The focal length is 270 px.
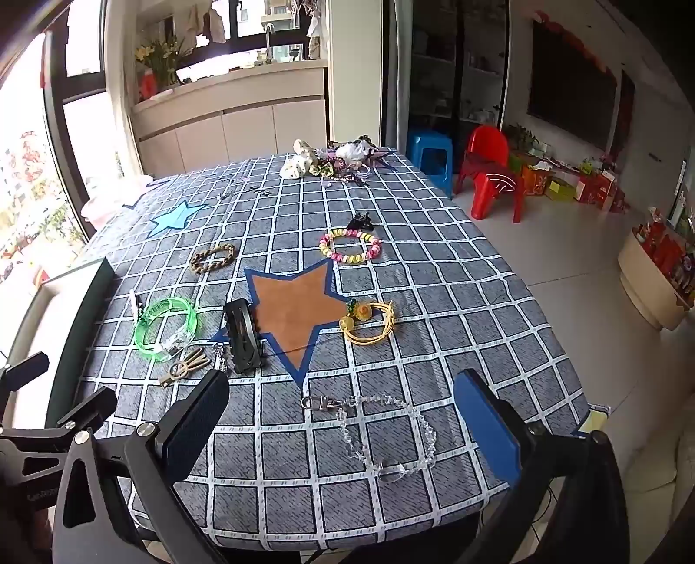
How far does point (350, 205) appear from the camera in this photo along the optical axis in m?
0.38

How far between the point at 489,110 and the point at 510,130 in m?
0.39

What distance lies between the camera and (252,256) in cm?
31.8

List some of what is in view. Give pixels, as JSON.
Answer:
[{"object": "clear bead chain", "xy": [382, 430]}, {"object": "pink-and-yellow bead bracelet", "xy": [350, 246]}, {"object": "yellow cord bracelet", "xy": [369, 323]}]

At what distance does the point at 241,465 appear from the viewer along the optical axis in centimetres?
16.2

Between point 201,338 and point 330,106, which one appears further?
point 330,106

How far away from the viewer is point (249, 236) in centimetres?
34.8

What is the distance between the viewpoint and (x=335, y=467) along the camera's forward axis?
0.16m

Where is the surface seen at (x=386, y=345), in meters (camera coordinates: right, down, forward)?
(0.040, 0.042, 0.225)

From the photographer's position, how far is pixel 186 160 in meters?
1.24

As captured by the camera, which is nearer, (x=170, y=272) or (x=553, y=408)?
(x=553, y=408)

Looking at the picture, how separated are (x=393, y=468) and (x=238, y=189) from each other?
510 millimetres

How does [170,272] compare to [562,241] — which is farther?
[562,241]

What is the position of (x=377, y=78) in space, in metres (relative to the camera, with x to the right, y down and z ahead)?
(0.186, -1.100, 1.005)

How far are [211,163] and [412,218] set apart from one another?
1.45m

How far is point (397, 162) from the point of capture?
1.680 ft

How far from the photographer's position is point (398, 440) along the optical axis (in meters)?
0.17

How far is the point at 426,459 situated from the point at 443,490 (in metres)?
0.03
